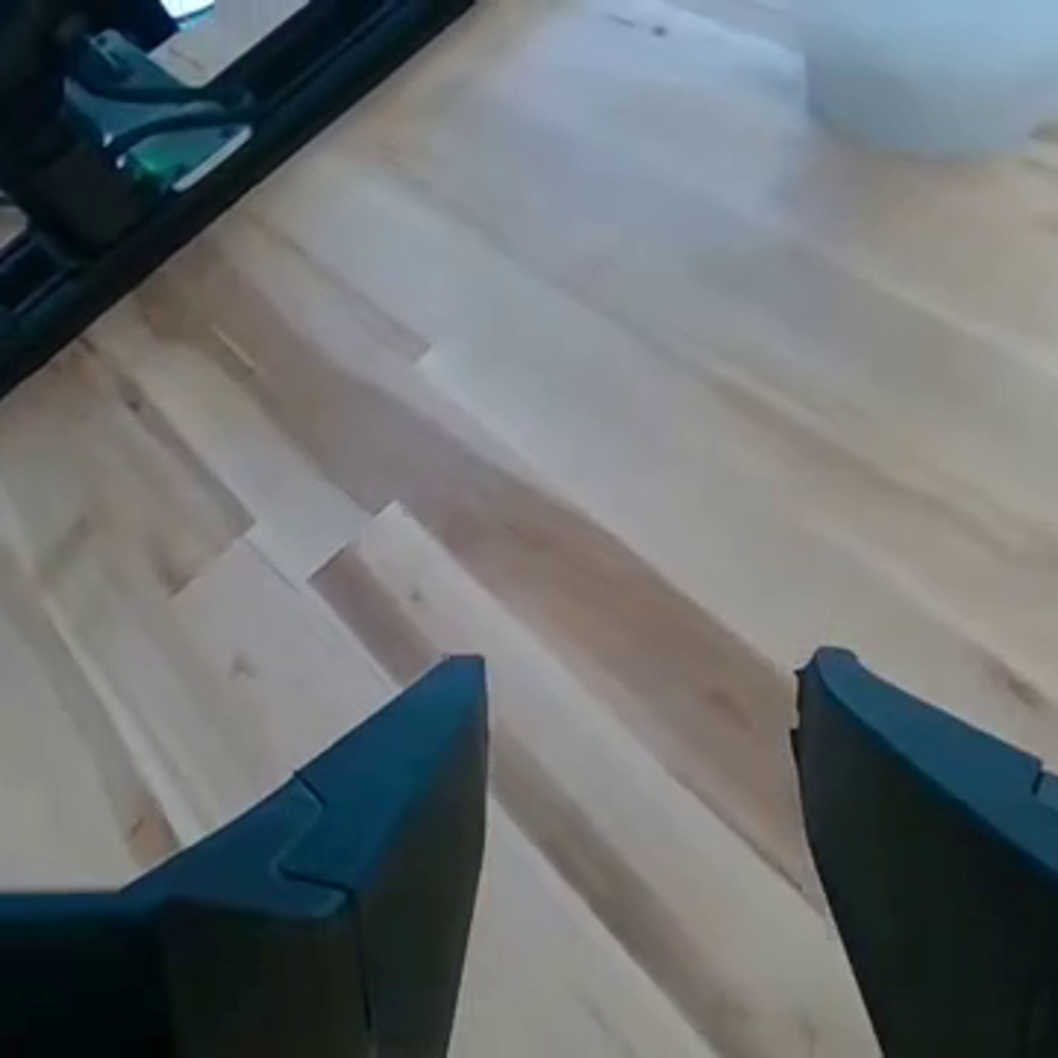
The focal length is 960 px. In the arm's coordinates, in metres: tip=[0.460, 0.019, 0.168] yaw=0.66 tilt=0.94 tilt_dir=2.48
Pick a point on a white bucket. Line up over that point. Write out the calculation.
White bucket: pixel (938, 74)
Going straight down, the gripper lands at: (818, 924)
Gap right in the picture ≈ 0.082 m
Gap up in the picture ≈ 0.274 m
Picture right, in the arm's axes = (cos(yaw), sin(yaw)) = (cos(0.66), sin(0.66)) = (0.790, 0.613)
Picture up, in the arm's axes = (-sin(yaw), cos(yaw)) = (-0.613, 0.790)
Move = gap right × picture right + gap up × picture up = 0.082 × (0.790, 0.613) + 0.274 × (-0.613, 0.790) = (-0.103, 0.267) m
Target = tip + move = (0.460, 0.019) + (-0.103, 0.267) = (0.357, 0.286) m
Length of the move = √((-0.103)² + 0.267²) = 0.286 m
Lined up to begin with (within 0.02 m)? 0.286 ≥ 0.02, so no
